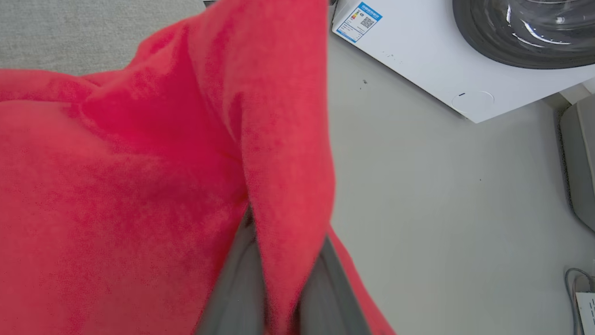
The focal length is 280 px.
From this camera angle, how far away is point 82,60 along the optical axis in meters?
0.159

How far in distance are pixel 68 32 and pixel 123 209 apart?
0.414 feet

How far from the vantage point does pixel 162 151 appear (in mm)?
130

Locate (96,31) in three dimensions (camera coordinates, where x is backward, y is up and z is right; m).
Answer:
(-0.170, 0.088, -0.129)

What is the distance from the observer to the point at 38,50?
14.8 cm

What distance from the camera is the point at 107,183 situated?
0.120m

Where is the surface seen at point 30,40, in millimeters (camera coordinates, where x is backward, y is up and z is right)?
(-147, 73, -154)

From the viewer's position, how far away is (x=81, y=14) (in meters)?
0.168

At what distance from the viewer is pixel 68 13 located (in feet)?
0.538

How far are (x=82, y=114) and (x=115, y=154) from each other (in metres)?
0.026

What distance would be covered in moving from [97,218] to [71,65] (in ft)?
0.336

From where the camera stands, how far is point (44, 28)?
6.03 inches

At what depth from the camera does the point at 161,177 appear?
0.418 feet

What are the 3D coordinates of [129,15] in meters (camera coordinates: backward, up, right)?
(-0.187, 0.107, -0.118)

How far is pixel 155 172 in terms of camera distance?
127 millimetres

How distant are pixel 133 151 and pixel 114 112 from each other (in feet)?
0.064
